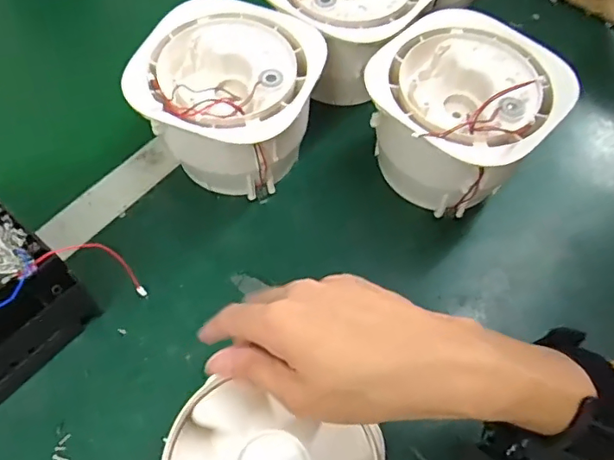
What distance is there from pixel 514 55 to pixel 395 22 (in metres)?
0.10

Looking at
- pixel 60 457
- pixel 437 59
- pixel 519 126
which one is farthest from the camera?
pixel 437 59

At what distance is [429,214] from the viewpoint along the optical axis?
452mm

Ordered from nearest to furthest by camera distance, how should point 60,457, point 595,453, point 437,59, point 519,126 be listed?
1. point 595,453
2. point 60,457
3. point 519,126
4. point 437,59

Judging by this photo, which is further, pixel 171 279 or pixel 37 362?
pixel 171 279

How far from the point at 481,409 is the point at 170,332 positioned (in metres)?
0.24

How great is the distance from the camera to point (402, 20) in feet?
1.46

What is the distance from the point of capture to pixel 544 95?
40.0 centimetres

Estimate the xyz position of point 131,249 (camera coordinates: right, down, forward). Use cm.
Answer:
(-14.7, 1.7, 42.6)

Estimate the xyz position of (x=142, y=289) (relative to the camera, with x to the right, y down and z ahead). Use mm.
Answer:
(-131, 47, 404)

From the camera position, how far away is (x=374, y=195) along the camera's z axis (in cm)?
46.9

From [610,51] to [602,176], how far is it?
161 mm

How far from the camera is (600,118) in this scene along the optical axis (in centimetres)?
53.1

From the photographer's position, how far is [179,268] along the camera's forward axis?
0.42 metres

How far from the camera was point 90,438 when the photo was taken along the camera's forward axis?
13.91 inches

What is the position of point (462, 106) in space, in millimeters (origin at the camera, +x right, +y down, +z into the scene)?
(129, -102, 435)

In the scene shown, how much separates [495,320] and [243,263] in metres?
0.21

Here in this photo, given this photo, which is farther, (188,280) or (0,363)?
(188,280)

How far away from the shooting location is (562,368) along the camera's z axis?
0.25 meters

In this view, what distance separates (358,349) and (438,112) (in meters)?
0.28

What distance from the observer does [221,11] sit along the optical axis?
437 mm

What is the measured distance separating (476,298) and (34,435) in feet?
1.14

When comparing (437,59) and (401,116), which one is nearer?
(401,116)
